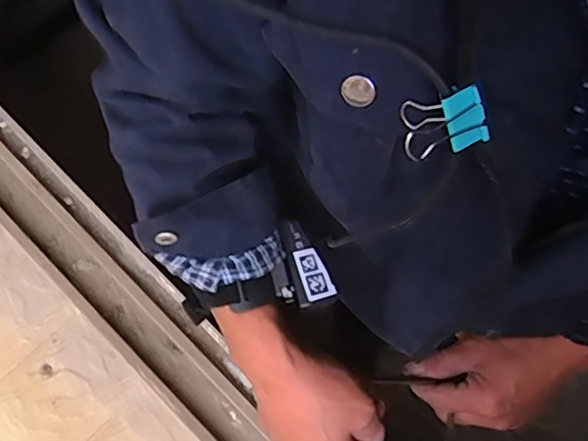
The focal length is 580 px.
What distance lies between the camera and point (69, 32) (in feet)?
4.416

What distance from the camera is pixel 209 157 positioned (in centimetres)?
38.4

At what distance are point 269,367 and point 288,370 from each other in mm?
14

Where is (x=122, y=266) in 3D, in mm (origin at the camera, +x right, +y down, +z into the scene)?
(-174, 46, 585)

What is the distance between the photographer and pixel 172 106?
36.6cm

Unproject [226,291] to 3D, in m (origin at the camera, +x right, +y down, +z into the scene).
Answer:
(-0.046, 0.048, 0.392)

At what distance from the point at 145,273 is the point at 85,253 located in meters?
0.063

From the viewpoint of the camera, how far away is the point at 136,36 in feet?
1.056

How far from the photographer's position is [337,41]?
0.240 m

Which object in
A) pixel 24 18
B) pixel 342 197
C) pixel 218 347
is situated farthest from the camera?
pixel 24 18

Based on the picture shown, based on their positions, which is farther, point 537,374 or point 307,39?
point 537,374

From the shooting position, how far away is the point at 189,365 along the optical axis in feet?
1.814

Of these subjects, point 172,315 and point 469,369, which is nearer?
point 469,369

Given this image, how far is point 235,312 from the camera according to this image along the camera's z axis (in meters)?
0.393

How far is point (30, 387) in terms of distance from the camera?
1.803 feet

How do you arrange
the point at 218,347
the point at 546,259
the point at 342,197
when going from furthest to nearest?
the point at 218,347, the point at 342,197, the point at 546,259

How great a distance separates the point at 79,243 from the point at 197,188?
10.28 inches

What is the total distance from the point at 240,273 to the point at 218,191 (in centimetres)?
5.8

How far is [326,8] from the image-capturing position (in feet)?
0.755

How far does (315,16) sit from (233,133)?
0.568ft

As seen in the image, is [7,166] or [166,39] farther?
[7,166]

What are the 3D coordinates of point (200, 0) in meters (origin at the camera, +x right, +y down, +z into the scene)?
(-0.043, -0.101, 0.266)

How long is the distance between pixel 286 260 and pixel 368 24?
8.95 inches
